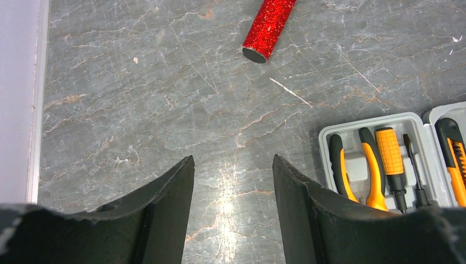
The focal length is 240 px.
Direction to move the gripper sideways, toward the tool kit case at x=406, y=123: right.
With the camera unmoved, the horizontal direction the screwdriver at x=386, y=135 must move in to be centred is left.
